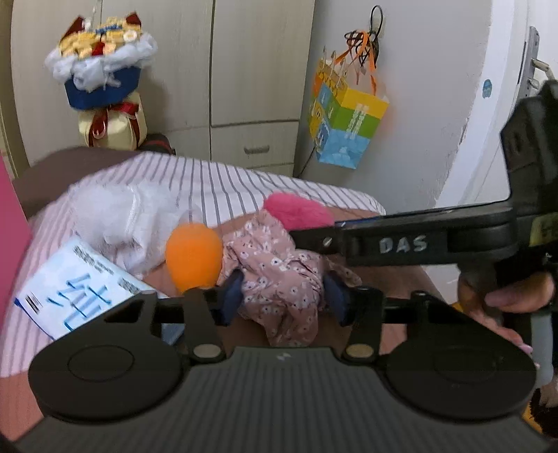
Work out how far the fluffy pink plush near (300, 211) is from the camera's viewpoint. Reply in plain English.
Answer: From the lens, the fluffy pink plush near (300, 211) is about 187 mm away.
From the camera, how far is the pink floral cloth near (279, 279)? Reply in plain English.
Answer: Seen from the camera, the pink floral cloth near (279, 279) lies at a depth of 124 mm.
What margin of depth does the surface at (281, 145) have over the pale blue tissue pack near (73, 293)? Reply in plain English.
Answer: The depth gap between the pale blue tissue pack near (73, 293) and the farther surface at (281, 145) is 877 mm.
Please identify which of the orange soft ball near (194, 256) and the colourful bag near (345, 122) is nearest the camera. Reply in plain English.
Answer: Checking the orange soft ball near (194, 256) against the colourful bag near (345, 122), the one with less depth is the orange soft ball.
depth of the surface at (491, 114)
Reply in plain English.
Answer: The estimated depth of the surface at (491, 114) from the camera is 343 mm.
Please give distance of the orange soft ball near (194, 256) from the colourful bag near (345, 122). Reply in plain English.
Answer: The real-world distance between the orange soft ball near (194, 256) and the colourful bag near (345, 122) is approximately 482 mm.
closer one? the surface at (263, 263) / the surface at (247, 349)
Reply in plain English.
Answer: Comparing the surface at (263, 263) and the surface at (247, 349), the smaller distance from the camera belongs to the surface at (247, 349).
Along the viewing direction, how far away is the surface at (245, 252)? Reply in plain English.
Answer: Measured from the camera, the surface at (245, 252) is 142 mm away.
